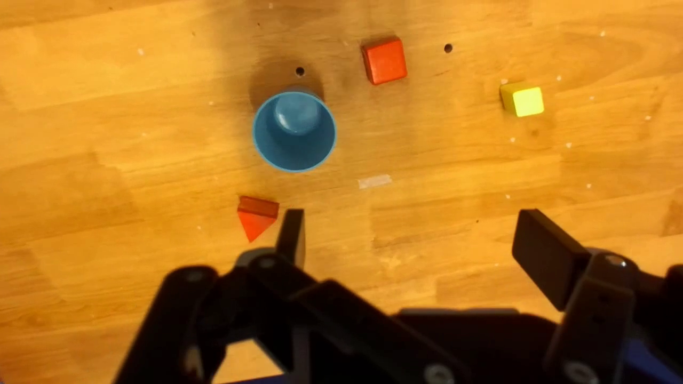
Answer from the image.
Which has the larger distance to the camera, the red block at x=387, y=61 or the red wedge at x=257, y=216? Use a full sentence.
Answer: As for the red block at x=387, y=61 and the red wedge at x=257, y=216, the farther away is the red wedge.
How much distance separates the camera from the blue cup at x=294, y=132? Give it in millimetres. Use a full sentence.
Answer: The z-distance from the camera to the blue cup at x=294, y=132 is 469 millimetres.
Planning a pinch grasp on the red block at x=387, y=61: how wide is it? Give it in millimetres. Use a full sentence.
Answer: The red block at x=387, y=61 has a width of 43 millimetres.
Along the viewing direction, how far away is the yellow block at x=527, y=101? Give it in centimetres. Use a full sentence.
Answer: The distance from the camera to the yellow block at x=527, y=101 is 44.4 centimetres.
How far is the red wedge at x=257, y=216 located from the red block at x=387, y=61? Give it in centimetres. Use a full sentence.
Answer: The distance from the red wedge at x=257, y=216 to the red block at x=387, y=61 is 23.6 centimetres.
